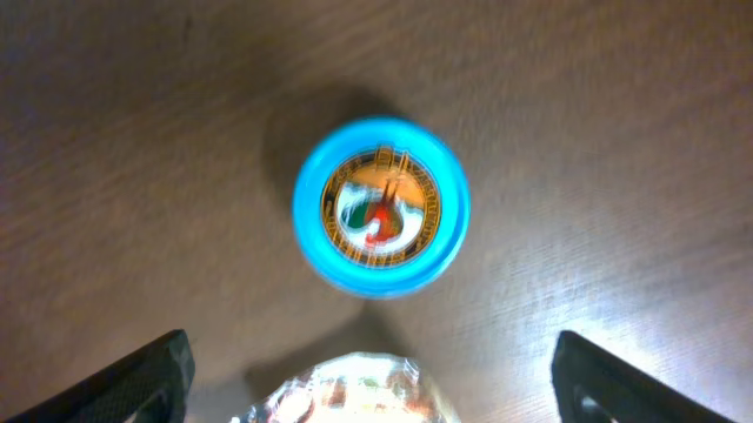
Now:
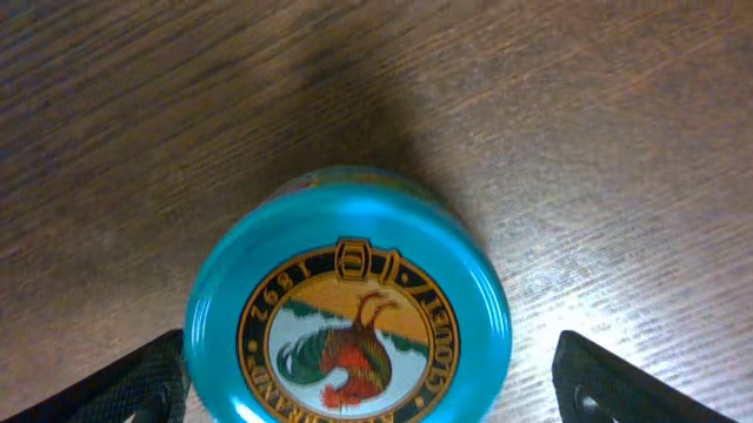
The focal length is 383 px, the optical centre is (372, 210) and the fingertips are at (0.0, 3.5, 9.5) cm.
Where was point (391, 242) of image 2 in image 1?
[404, 147]
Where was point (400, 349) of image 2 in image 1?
[409, 209]
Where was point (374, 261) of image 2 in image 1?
[395, 158]
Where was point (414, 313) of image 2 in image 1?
[416, 189]
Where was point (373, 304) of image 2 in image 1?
[394, 183]
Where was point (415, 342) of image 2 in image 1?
[417, 204]
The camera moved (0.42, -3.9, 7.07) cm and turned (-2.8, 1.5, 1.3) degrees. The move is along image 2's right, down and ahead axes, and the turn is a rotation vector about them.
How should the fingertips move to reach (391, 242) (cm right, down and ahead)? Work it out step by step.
Same point in image 1: (404, 147)
Lens distortion: small
Without the rotation = (404, 147) rotated by (2.8, -1.5, -1.3) degrees = (393, 127)
Disparity in y = 127 - 242 = -115 px
Pixels from centre = 127 - 210 = -83 px
Depth = (focal length * move down - pixels from centre * move ahead) / disparity = (383 * (-3.9) - (-83) * 7.07) / (-115) = (-1493.7 - (-586.81)) / (-115) = -906.89 / (-115) = 7.9 cm
Right of the camera = (x - centre x) * depth / focal length = (391 - 372) * 7.9 / 383 = 0.4 cm
Down from the camera = (y - centre y) * depth / focal length = (242 - 210) * 7.9 / 383 = 0.7 cm
From the fingertips = (right, down, depth) - fingertips = (0.4, 0.7, 7.9) - (0.0, 3.5, 9.5) = (0.4, -2.8, -1.6) cm
Would closing now pinch that exact spot? no
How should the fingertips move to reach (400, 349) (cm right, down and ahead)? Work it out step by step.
Same point in image 1: (409, 209)
Lens distortion: small
Without the rotation = (409, 209) rotated by (2.8, -1.5, -1.3) degrees = (399, 190)
Disparity in y = 190 - 349 = -159 px
Pixels from centre = 190 - 210 = -20 px
Depth = (focal length * move down - pixels from centre * move ahead) / disparity = (383 * (-3.9) - (-20) * 7.07) / (-159) = (-1493.7 - (-141.4)) / (-159) = -1352.3 / (-159) = 8.5 cm
Right of the camera = (x - centre x) * depth / focal length = (400 - 372) * 8.5 / 383 = 0.6 cm
Down from the camera = (y - centre y) * depth / focal length = (349 - 210) * 8.5 / 383 = 3.1 cm
From the fingertips = (right, down, depth) - fingertips = (0.6, 3.1, 8.5) - (0.0, 3.5, 9.5) = (0.6, -0.4, -1.0) cm
Would closing now pinch that exact spot? yes
